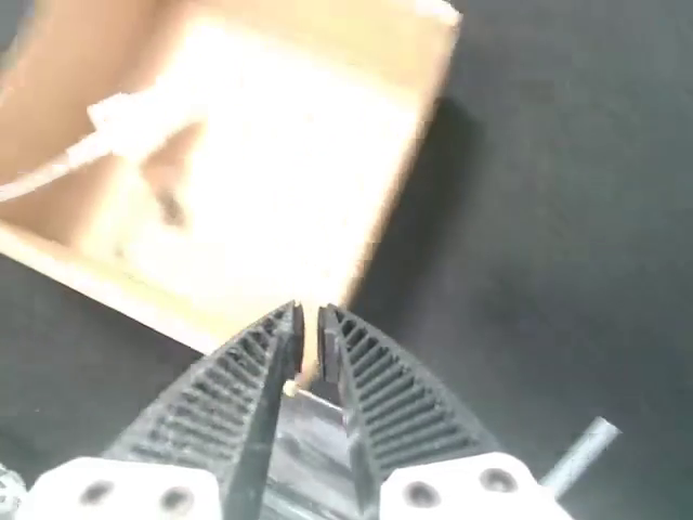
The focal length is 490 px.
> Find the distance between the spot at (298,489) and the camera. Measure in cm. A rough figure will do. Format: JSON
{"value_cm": 20}
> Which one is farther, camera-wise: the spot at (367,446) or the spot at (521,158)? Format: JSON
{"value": "spot at (521,158)"}
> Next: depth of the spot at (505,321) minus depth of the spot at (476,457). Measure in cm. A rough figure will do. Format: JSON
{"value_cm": 13}
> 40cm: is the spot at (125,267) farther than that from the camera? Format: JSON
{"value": false}
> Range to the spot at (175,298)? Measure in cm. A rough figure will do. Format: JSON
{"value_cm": 22}
